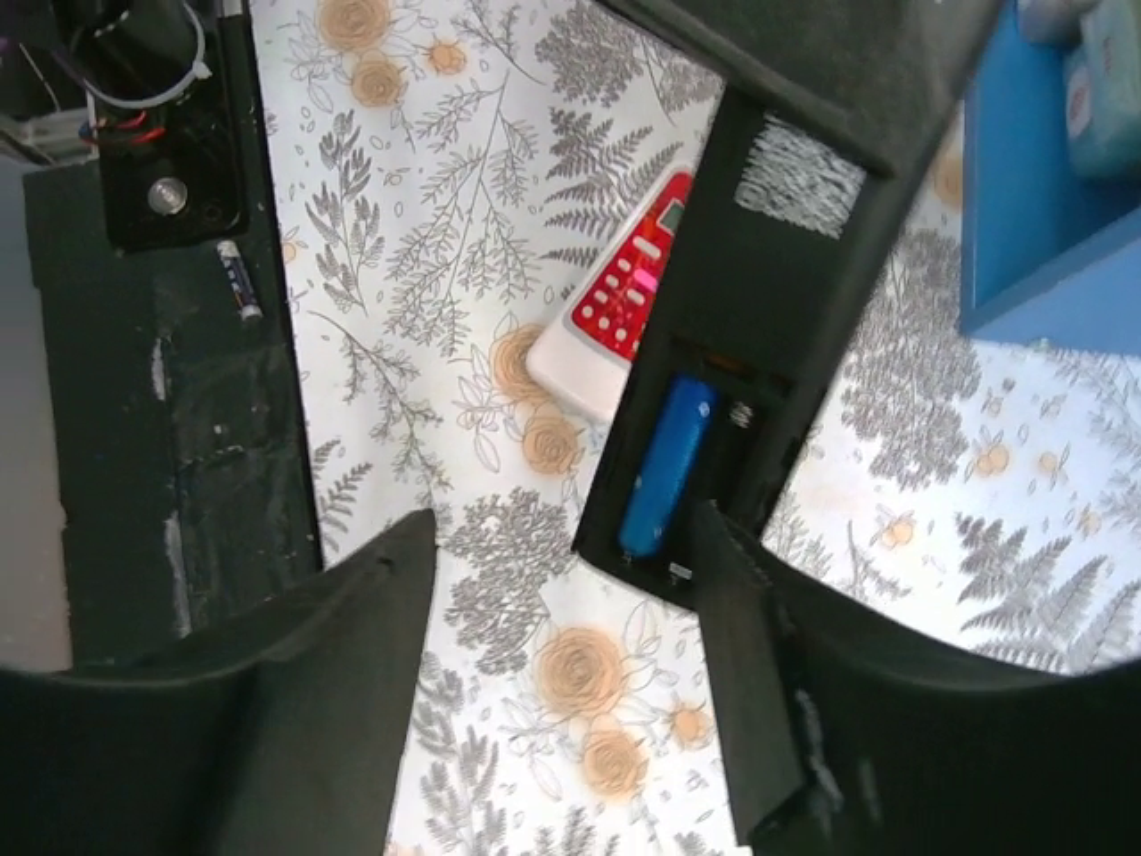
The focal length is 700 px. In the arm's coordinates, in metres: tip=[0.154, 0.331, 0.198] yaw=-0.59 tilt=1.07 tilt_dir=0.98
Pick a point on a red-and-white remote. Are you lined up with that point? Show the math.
Red-and-white remote: at (580, 357)
Spot straight below the gripper: (565, 530)
Error right in the picture ≈ 0.004 m
Error up in the picture ≈ 0.089 m
Picture right, in the arm's axes = (cos(yaw), sin(yaw)) = (cos(-0.59), sin(-0.59)) = (0.831, -0.556)
Picture up, in the arm's axes = (-sin(yaw), cos(yaw)) = (0.556, 0.831)
Move = error right · picture right + error up · picture up = 0.004 · (0.831, -0.556) + 0.089 · (0.556, 0.831) = (0.053, 0.072) m
New position = tip + move = (0.154, 0.331) + (0.053, 0.072) = (0.207, 0.403) m
Distance to move = √(0.053² + 0.072²) = 0.089 m
Lined up (within 0.02 m)? 0.089 ≥ 0.02, so no
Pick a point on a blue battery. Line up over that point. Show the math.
Blue battery: at (690, 400)
Spot straight below the gripper: (565, 530)
Error right in the picture ≈ 0.026 m
Error up in the picture ≈ 0.024 m
Picture right, in the arm's axes = (cos(yaw), sin(yaw)) = (cos(-0.59), sin(-0.59)) = (0.831, -0.556)
Picture up, in the arm's axes = (-sin(yaw), cos(yaw)) = (0.556, 0.831)
Move = error right · picture right + error up · picture up = 0.026 · (0.831, -0.556) + 0.024 · (0.556, 0.831) = (0.035, 0.005) m
New position = tip + move = (0.154, 0.331) + (0.035, 0.005) = (0.189, 0.336) m
Distance to move = √(0.035² + 0.005²) = 0.035 m
Lined up already (within 0.02 m)? 0.035 ≥ 0.02, so no
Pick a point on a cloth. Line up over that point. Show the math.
Cloth: at (466, 143)
Spot straight below the gripper: (565, 530)
Error right in the picture ≈ -0.054 m
Error up in the picture ≈ 0.208 m
Picture right, in the arm's axes = (cos(yaw), sin(yaw)) = (cos(-0.59), sin(-0.59)) = (0.831, -0.556)
Picture up, in the arm's axes = (-sin(yaw), cos(yaw)) = (0.556, 0.831)
Move = error right · picture right + error up · picture up = -0.054 · (0.831, -0.556) + 0.208 · (0.556, 0.831) = (0.071, 0.203) m
New position = tip + move = (0.154, 0.331) + (0.071, 0.203) = (0.225, 0.534) m
Distance to move = √(0.071² + 0.203²) = 0.215 m
Lined up already (within 0.02 m)? 0.215 ≥ 0.02, so no
